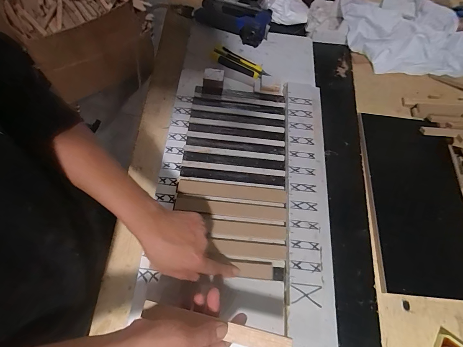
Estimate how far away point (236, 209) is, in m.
0.44
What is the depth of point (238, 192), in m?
0.46
